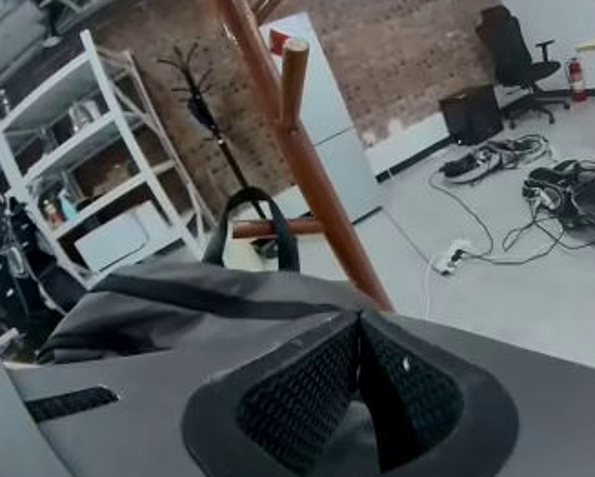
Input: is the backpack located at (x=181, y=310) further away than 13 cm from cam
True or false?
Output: True
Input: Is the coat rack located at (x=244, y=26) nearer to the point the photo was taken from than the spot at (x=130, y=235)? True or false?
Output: True
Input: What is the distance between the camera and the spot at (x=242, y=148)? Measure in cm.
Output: 221.2 cm
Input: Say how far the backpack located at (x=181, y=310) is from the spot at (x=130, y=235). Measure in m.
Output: 1.871 m
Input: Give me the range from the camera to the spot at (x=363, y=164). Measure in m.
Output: 1.784 m
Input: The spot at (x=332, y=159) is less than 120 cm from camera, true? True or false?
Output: False
